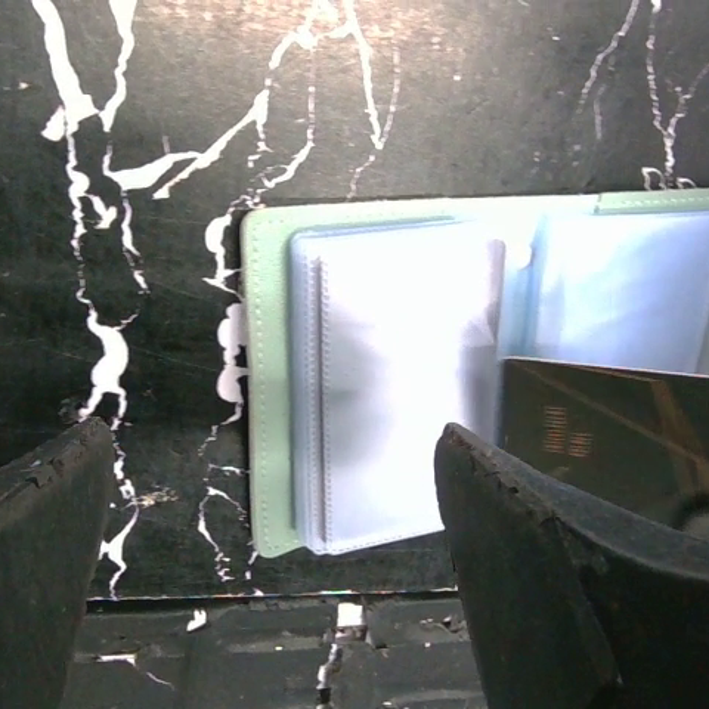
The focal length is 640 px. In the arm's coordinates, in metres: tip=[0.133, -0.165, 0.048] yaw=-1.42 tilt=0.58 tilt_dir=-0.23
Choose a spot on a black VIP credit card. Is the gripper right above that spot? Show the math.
Black VIP credit card: pixel (629, 432)
Spot straight below the gripper: (244, 385)
Gap right in the picture: about 0.089 m
Gap up in the picture: about -0.003 m
Picture right, in the arm's axes = (cos(yaw), sin(yaw)) = (cos(-1.42), sin(-1.42)) = (0.150, -0.989)
Picture up, in the arm's axes = (-sin(yaw), cos(yaw)) = (0.989, 0.150)
Move = gap right * picture right + gap up * picture up = 0.089 * (0.150, -0.989) + (-0.003) * (0.989, 0.150) = (0.010, -0.088) m
Target = tip + move = (0.133, -0.165) + (0.010, -0.088) = (0.143, -0.253) m
Distance to move = sqrt(0.010^2 + (-0.088)^2) = 0.089 m
Lined up (within 0.02 m)? 0.089 >= 0.02, so no
